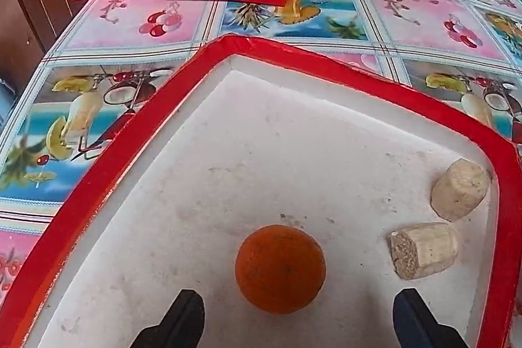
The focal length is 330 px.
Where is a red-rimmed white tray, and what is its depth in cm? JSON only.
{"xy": [258, 133], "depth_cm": 19.0}
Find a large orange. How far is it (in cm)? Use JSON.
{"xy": [279, 263], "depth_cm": 12.2}
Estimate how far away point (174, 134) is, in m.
0.186
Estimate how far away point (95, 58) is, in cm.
22.0
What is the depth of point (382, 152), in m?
0.190
